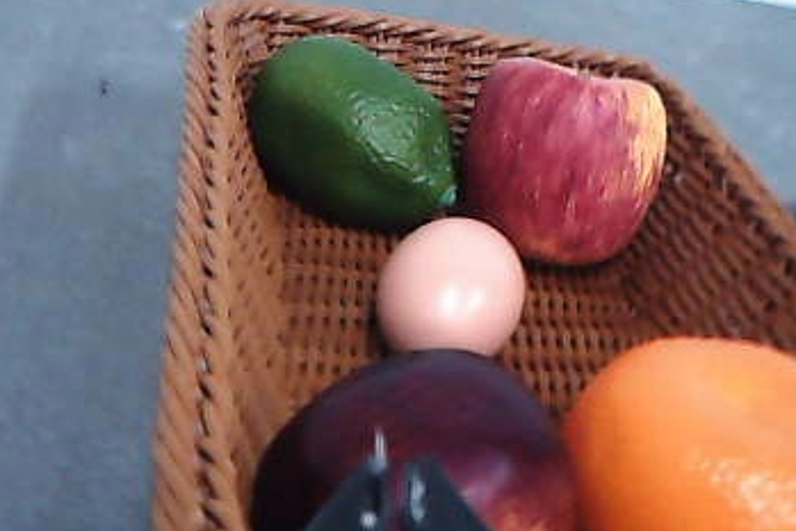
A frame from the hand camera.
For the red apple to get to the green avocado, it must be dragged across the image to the left.
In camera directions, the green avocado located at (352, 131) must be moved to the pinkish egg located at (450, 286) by 3 centimetres to the right, 5 centimetres down and 6 centimetres back.
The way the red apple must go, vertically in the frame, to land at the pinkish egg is down.
